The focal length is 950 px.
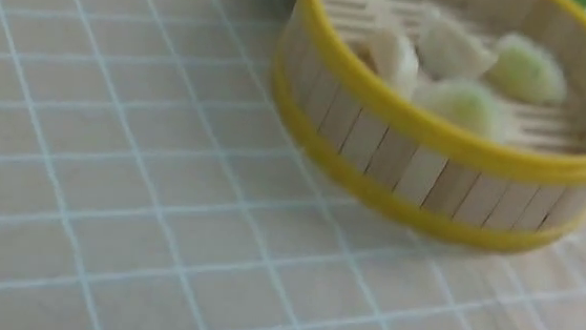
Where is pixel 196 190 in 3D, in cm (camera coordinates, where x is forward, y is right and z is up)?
(50.0, -5.1, -1.4)

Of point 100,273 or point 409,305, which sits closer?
point 100,273

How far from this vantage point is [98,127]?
507 millimetres

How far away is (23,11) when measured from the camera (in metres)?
0.559

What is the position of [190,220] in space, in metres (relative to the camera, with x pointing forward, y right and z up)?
(0.482, -0.052, -0.028)

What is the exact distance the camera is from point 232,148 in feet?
1.761

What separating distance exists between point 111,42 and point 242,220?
0.149m

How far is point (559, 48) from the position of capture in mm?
636

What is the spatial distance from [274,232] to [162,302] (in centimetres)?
8.6

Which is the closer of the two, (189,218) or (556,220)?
(189,218)

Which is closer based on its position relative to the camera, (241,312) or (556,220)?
(241,312)

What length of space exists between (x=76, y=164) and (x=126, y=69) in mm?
92

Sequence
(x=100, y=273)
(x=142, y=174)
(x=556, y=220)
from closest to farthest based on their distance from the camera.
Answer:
(x=100, y=273) → (x=142, y=174) → (x=556, y=220)

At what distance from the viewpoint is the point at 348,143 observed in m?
0.530

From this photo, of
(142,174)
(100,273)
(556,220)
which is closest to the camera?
(100,273)

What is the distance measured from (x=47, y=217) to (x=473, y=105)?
0.236 metres

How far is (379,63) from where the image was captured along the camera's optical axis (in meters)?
0.569

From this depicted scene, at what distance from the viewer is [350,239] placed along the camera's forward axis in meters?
0.517

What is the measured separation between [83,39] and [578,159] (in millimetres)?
289

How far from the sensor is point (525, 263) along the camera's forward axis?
1.841ft

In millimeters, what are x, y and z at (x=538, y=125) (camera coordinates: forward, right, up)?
(587, 149, 24)

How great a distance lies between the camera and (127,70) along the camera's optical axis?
55.3 cm

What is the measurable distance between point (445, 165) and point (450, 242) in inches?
2.22
